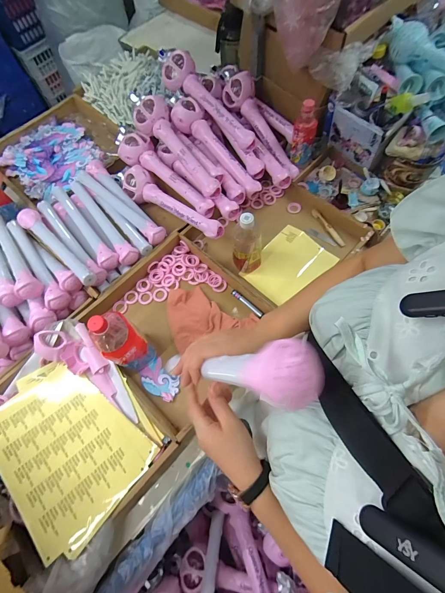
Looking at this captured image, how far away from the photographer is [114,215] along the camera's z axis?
2.537 ft

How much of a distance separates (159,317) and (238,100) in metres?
0.649

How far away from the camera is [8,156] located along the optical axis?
901 mm

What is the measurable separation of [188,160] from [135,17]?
54.12 inches

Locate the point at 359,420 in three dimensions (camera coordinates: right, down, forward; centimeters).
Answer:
(11.0, 10.0, 22.9)

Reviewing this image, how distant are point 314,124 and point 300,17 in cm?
21.6

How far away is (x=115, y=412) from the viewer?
60.2cm

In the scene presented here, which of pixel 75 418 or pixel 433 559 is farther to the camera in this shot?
pixel 75 418

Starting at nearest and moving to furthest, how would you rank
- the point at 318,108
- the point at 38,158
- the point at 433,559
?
the point at 433,559 < the point at 318,108 < the point at 38,158

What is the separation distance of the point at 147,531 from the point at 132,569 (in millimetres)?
55

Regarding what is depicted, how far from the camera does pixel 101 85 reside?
95.2 cm

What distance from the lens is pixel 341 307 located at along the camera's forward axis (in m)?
0.291

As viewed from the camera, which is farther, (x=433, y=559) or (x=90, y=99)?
(x=90, y=99)

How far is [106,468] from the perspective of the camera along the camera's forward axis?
1.797ft

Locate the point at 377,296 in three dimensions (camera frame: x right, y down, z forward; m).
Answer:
(0.145, 0.000, 0.264)

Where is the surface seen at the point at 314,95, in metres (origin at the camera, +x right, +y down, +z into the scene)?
(0.244, -0.534, 0.753)

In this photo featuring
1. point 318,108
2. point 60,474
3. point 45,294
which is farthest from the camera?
point 318,108

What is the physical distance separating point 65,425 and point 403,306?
0.647m

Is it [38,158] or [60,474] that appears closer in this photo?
[60,474]

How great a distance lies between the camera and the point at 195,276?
750 mm

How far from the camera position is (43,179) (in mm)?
858

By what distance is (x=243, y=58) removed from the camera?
2.708ft

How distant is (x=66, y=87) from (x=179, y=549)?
2389 mm
